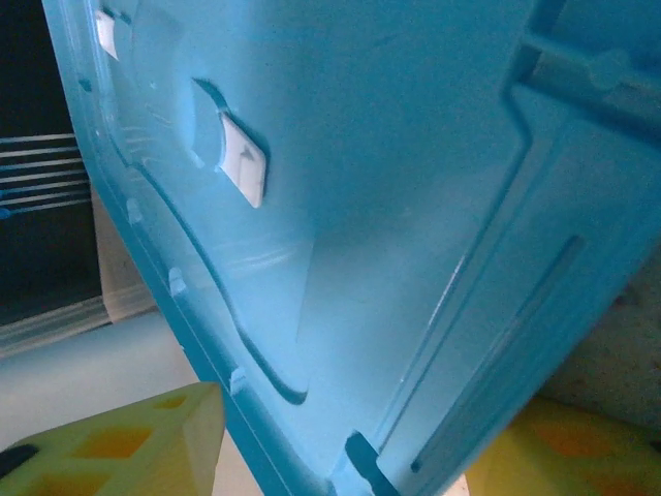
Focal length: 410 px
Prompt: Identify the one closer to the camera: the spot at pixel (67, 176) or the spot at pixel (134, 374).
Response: Going with the spot at pixel (134, 374).

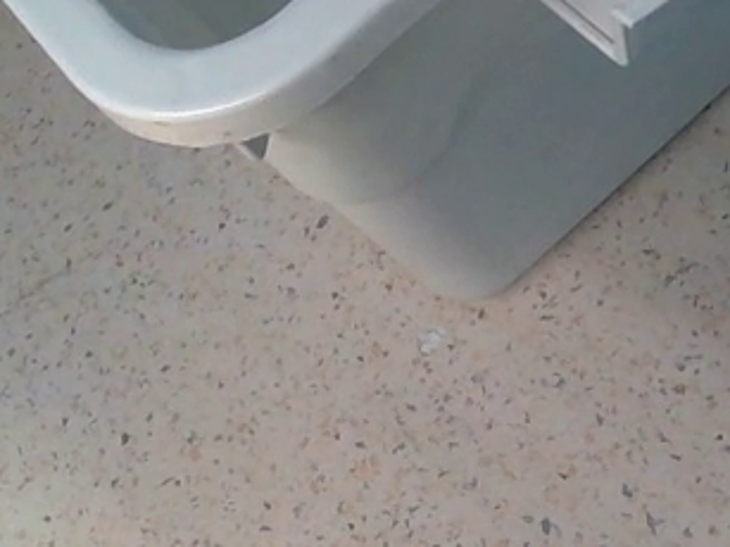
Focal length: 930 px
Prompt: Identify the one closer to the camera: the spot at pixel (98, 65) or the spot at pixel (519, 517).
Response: Going with the spot at pixel (98, 65).

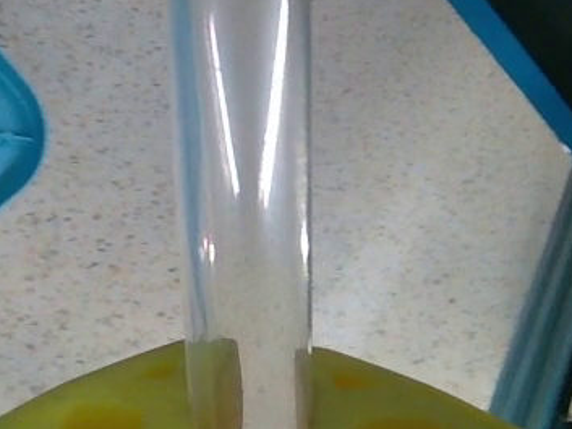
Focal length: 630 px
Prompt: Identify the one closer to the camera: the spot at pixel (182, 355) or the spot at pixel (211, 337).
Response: Going with the spot at pixel (211, 337).

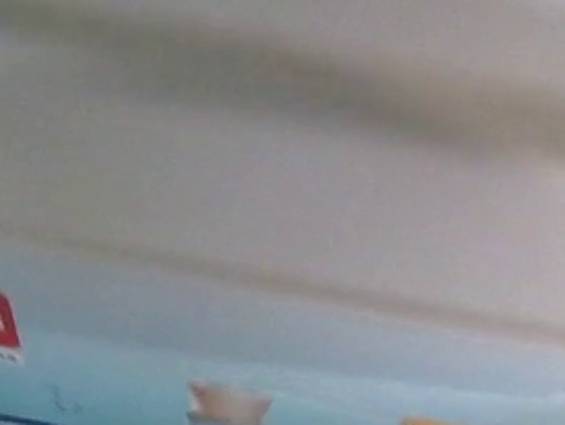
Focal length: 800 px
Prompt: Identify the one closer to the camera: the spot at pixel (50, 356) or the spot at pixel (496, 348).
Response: Going with the spot at pixel (496, 348).

